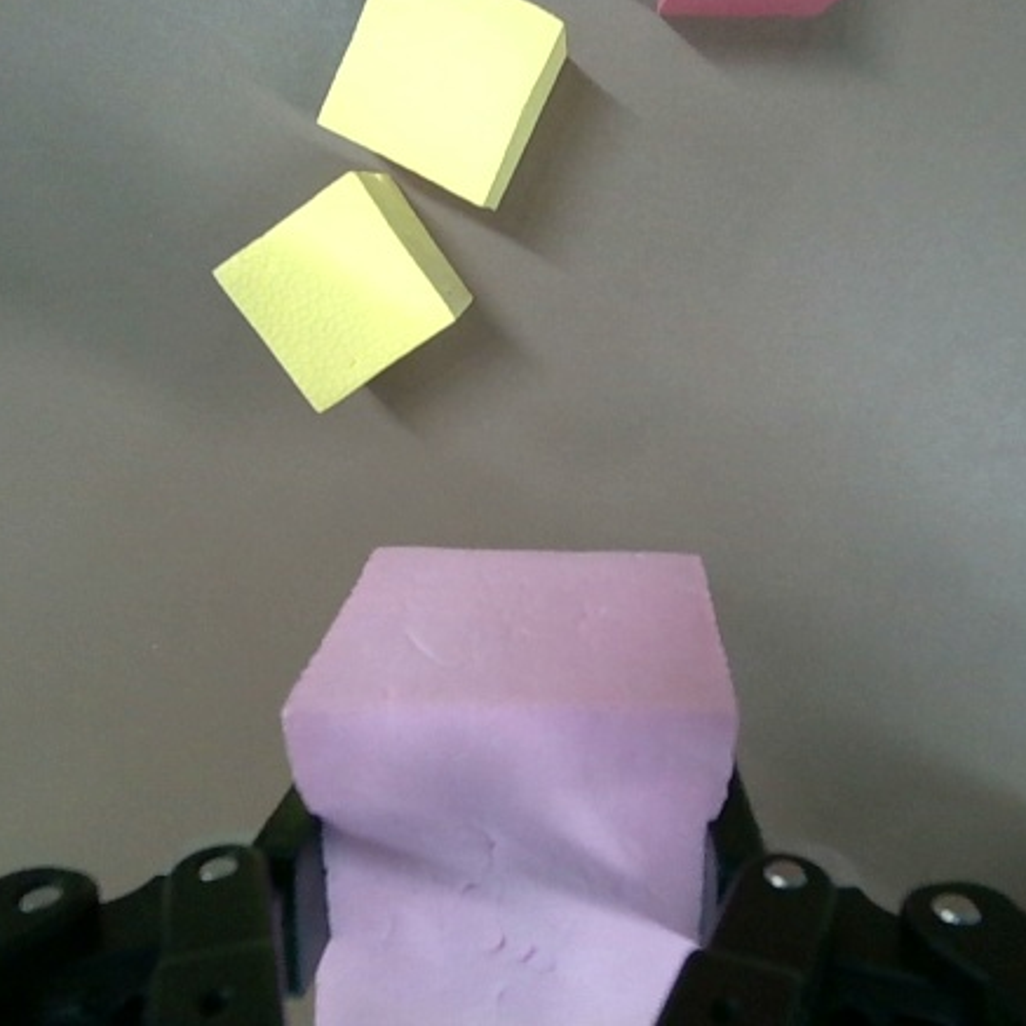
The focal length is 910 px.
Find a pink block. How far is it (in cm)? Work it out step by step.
Pixel: (510, 721)
Endpoints: (299, 787), (724, 787)
Apparent span = 724 - 299 = 425 px
Physical span: about 5.9 cm
Depth = focal length * physical span / apparent span = 910 * 5.9 / 425 = 12.6 cm
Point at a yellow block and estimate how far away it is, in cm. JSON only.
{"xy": [451, 62], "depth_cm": 29.1}
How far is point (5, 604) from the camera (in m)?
0.406
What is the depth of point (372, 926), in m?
0.130
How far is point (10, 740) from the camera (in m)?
0.425
